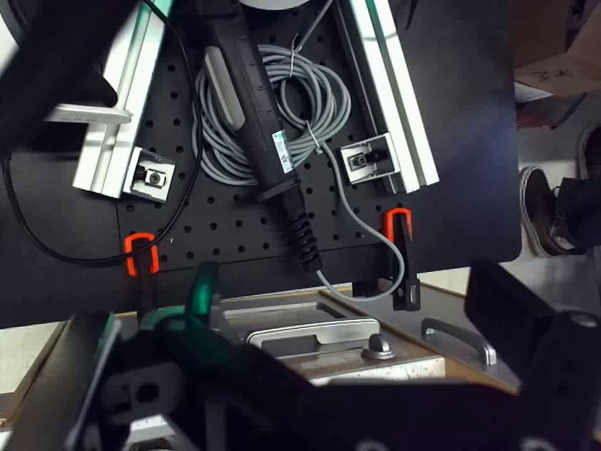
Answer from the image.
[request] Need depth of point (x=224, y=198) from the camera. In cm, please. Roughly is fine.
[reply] 46 cm
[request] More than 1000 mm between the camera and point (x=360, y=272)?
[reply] no
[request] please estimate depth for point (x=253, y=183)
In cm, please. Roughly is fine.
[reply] 45 cm
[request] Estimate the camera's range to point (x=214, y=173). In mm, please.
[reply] 448 mm
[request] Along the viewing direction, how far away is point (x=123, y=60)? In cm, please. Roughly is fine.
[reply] 40 cm
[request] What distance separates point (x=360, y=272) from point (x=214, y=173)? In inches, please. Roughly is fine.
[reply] 8 in
